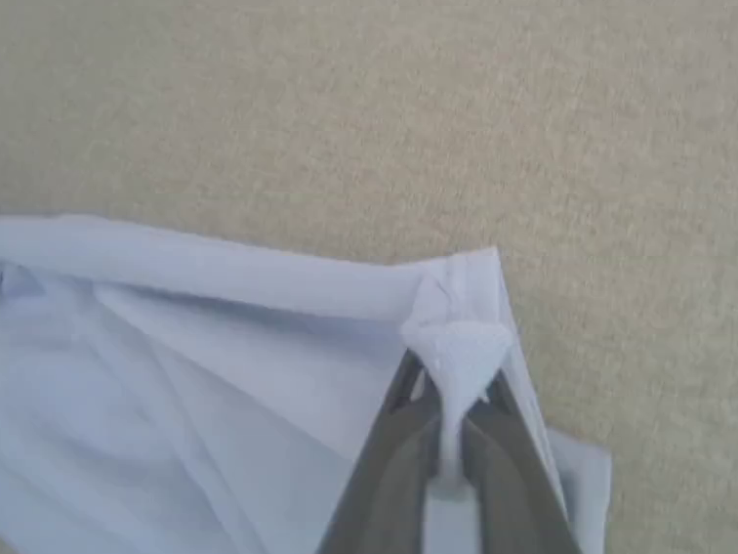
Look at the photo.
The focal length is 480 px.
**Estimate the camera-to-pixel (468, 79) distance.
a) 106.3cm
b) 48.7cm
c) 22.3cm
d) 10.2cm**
c

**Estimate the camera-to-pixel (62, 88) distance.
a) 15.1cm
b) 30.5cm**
b

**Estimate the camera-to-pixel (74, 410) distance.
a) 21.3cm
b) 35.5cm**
a

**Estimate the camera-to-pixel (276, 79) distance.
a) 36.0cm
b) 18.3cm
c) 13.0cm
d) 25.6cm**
d

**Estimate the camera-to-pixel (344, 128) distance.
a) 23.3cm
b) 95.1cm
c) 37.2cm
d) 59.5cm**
a

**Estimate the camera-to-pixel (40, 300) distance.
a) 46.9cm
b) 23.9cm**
b

